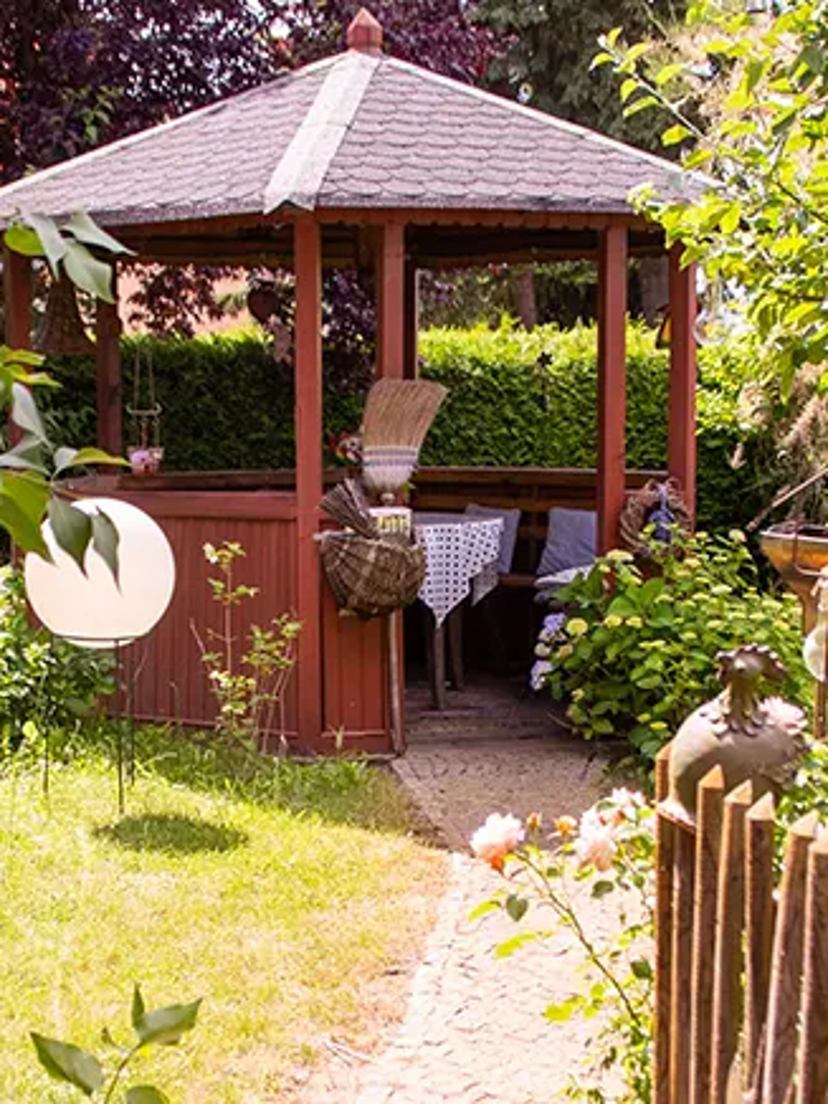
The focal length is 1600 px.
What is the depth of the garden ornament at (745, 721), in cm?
328.7
